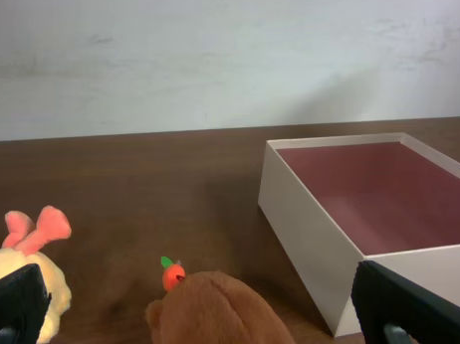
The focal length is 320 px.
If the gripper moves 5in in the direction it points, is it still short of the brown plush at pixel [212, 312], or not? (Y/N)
N.

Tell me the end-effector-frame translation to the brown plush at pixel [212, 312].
0.2in to the right, 3.4in down, 2.4in forward.

